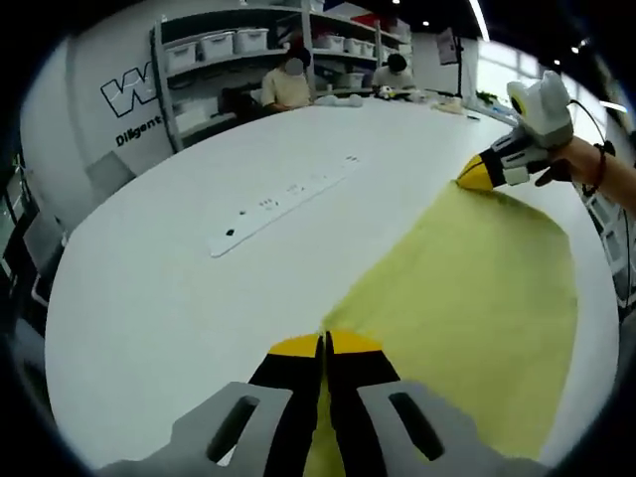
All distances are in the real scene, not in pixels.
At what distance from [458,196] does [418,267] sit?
141 millimetres

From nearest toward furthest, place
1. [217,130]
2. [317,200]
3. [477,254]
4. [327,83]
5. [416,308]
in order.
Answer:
[416,308] < [477,254] < [317,200] < [217,130] < [327,83]

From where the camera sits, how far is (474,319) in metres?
0.110

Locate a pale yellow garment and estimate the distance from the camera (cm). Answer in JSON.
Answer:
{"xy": [467, 298], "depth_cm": 12.4}

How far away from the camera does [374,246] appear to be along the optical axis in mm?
188

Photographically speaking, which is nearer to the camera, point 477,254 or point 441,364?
point 441,364

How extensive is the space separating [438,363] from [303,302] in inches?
4.12

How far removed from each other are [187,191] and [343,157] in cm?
28.4

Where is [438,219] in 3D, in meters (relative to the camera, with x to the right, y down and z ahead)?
(0.122, -0.021, 0.198)

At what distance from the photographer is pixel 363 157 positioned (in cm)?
33.8

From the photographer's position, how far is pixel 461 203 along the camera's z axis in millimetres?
212

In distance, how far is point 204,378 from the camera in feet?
0.351

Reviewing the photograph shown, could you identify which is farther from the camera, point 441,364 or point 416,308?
point 416,308

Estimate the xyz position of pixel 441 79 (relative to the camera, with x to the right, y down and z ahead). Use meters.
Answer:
(2.435, -3.262, 2.848)

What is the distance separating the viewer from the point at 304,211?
23.5 centimetres

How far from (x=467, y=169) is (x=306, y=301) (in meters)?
0.256

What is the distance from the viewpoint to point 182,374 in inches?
4.19

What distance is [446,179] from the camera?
27.5 cm

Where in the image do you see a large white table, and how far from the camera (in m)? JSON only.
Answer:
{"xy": [179, 288], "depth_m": 0.165}
